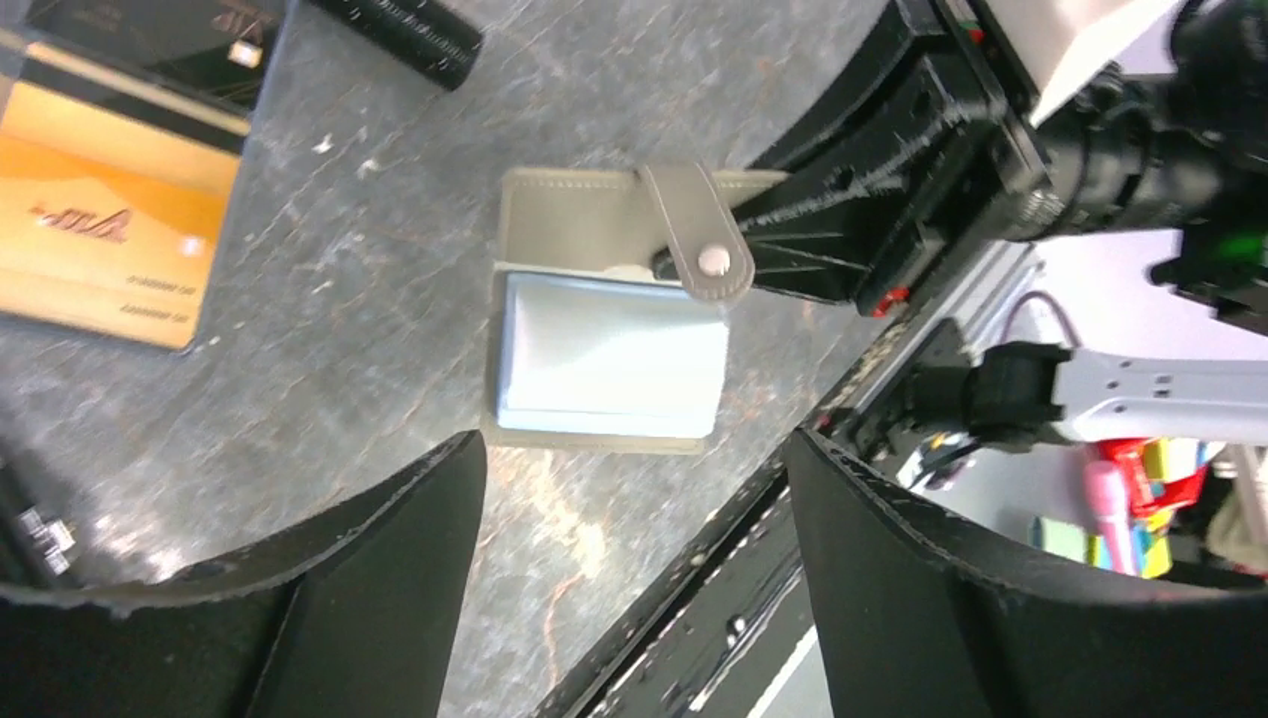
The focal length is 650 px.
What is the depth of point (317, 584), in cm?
7.1
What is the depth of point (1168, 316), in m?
0.72
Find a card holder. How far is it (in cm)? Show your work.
Pixel: (604, 377)
Edge pixels: (494, 295), (726, 316)
Apparent size = √((726 - 494)² + (316 - 295)²) = 233 px
Actual size ≈ 9.4 cm
Distance from the camera = focal length · actual size / apparent size = 650 · 9.4 / 233 = 26.2 cm
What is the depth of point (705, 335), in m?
0.27
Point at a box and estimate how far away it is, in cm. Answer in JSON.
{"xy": [133, 74], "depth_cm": 29.4}
